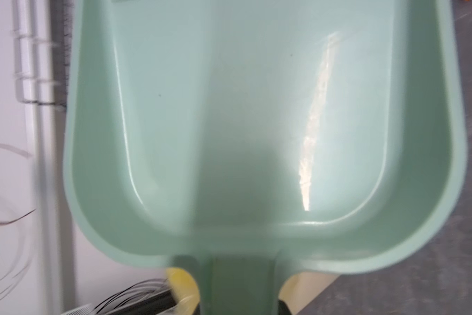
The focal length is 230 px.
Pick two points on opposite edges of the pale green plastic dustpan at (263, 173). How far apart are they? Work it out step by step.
True size: about 13.7 cm
Edge pixels: (65, 173), (463, 173)
Apparent size = 463 - 65 = 398 px
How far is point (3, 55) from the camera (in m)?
0.33
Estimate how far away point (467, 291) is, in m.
0.31
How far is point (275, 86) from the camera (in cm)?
10.7
